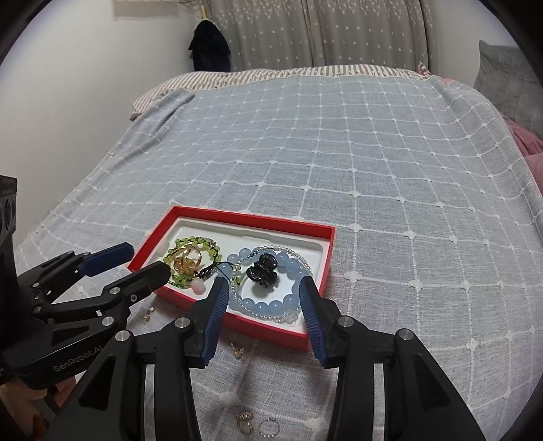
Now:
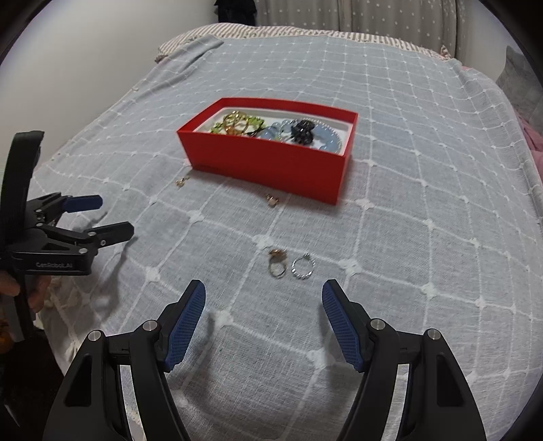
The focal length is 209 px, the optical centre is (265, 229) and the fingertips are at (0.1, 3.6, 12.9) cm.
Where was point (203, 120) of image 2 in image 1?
[156, 243]
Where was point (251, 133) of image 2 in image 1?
[206, 270]
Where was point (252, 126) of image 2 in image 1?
[208, 254]
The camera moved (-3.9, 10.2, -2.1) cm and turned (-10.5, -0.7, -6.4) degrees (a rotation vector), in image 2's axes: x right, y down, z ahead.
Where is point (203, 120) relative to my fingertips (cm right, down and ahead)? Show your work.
Match in image 1: (156, 243)
Lens distortion: too large to triangulate
Depth by eye ≈ 23.3 cm
Right of the camera ≈ -7.9 cm
Down from the camera ≈ -14.0 cm
Offset = (right, down, depth) - fingertips = (-7.9, -14.0, 23.3) - (0.1, 3.6, 12.9) = (-8.0, -17.6, 10.4) cm
If I closed now, would that point be between the fingertips? no
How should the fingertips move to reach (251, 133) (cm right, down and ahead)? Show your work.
Match in image 1: (206, 270)
Lens distortion: too large to triangulate
Depth by eye ≈ 20.9 cm
Right of the camera ≈ -1.5 cm
Down from the camera ≈ -10.3 cm
Offset = (right, down, depth) - fingertips = (-1.5, -10.3, 20.9) - (0.1, 3.6, 12.9) = (-1.6, -13.9, 8.0) cm
If I closed now, would that point be between the fingertips? no
